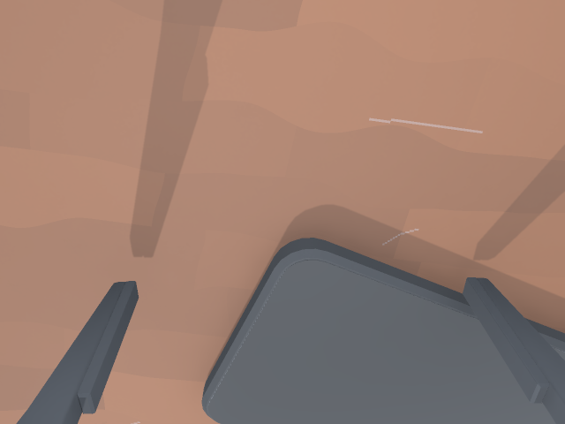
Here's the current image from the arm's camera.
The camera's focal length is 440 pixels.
The phone at x=362, y=350 — depth? I need it in centimeters. No need to be exact.
about 12cm

Say the depth of the surface at x=356, y=211. I need it in centimeters. No need to be exact.
about 11cm

Quick sanity check: the surface at x=537, y=201 more than 21cm out from the camera? Reply YES or NO.
NO

Depth estimate for the surface at x=444, y=230, please. I need it in centimeters. No need to be exact.
about 11cm

How much distance lies between the surface at x=132, y=234 and the phone at x=362, y=350, point to point? I need it in centimeters. No need to be exact.
about 7cm

